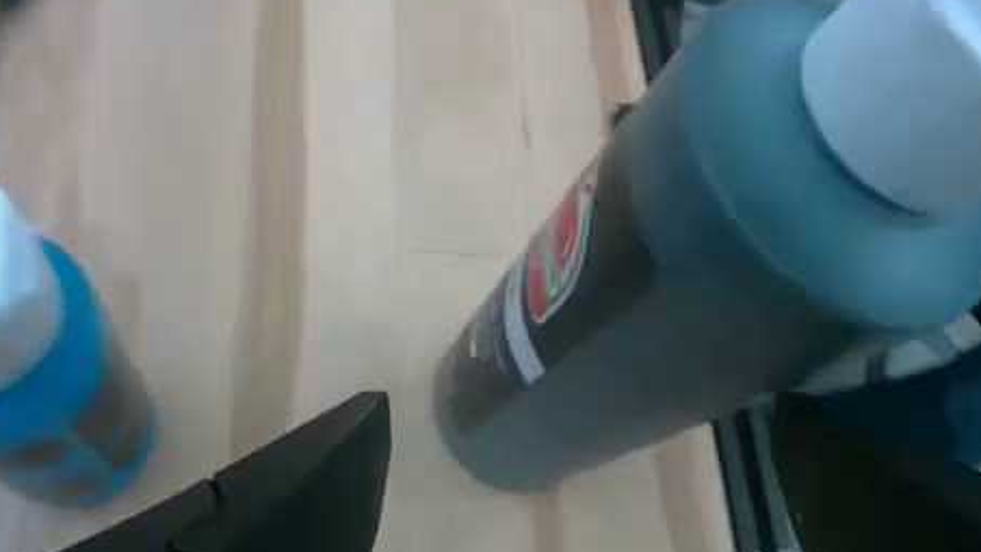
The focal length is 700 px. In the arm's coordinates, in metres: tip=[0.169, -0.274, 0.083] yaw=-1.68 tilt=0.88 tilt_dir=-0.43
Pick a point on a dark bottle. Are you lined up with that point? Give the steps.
Dark bottle: at (704, 278)
Going straight down, the gripper lands at: (449, 522)
Error right in the picture ≈ -0.001 m
Error up in the picture ≈ 0.009 m
Picture right, in the arm's axes = (cos(yaw), sin(yaw)) = (cos(-1.68), sin(-1.68)) = (-0.109, -0.994)
Picture up, in the arm's axes = (-sin(yaw), cos(yaw)) = (0.994, -0.109)
Move = error right · picture right + error up · picture up = -0.001 · (-0.109, -0.994) + 0.009 · (0.994, -0.109) = (0.009, 0.000) m
New position = tip + move = (0.169, -0.274) + (0.009, 0.000) = (0.178, -0.274) m
Length of the move = √(0.009² + 0.000²) = 0.009 m
Lined up (within 0.02 m)? 0.009 < 0.02, so yes
